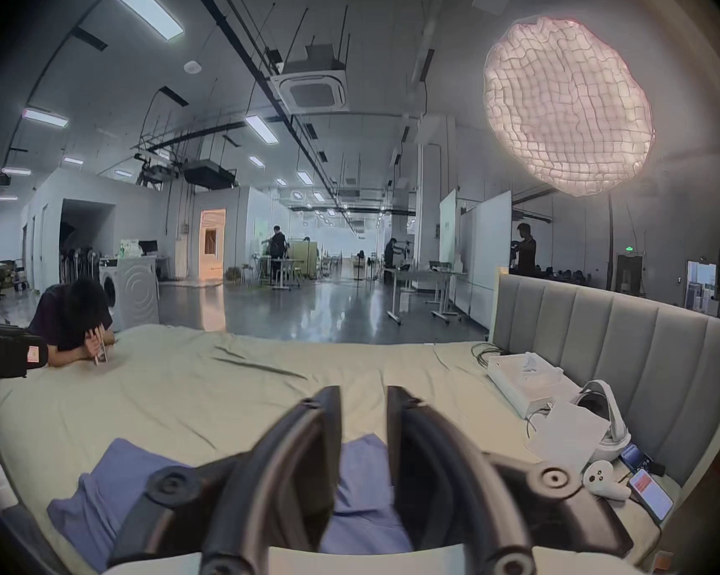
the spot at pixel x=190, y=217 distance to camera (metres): 6.32
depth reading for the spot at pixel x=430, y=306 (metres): 4.51
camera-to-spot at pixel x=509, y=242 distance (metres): 2.36
